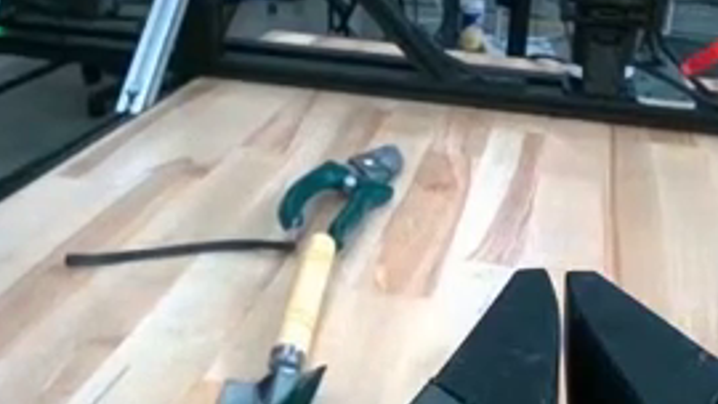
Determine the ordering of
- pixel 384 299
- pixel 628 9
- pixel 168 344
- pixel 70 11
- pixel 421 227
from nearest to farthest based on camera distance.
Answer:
1. pixel 168 344
2. pixel 384 299
3. pixel 421 227
4. pixel 628 9
5. pixel 70 11

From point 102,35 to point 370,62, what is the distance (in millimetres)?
247

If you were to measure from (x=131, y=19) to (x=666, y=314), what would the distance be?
1.920ft

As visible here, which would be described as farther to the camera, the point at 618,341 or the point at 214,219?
the point at 214,219

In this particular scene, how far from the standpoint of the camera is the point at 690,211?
57.0 cm

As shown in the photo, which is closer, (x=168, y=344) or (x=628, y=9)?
(x=168, y=344)

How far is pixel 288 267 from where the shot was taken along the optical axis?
493 millimetres

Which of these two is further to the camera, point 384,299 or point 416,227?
point 416,227

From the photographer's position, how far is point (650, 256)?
1.669 ft

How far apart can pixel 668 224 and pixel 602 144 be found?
0.485 feet

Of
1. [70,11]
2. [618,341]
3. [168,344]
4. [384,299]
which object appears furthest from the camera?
[70,11]

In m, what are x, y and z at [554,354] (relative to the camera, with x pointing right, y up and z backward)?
(0.018, -0.014, -0.079)

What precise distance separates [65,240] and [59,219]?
29 mm

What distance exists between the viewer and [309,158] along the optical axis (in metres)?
0.636

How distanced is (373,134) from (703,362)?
615mm

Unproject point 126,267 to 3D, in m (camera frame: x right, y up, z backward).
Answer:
(-0.122, -0.034, -0.490)

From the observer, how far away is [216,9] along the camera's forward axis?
0.783 m

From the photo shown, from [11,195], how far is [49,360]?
7.39 inches

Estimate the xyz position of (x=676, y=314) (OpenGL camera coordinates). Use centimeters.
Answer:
(17.2, -6.1, -45.0)

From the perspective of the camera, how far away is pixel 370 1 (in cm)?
74.7

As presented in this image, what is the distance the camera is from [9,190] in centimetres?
57.6

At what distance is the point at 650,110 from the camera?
72.0 centimetres

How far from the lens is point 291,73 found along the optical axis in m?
0.793
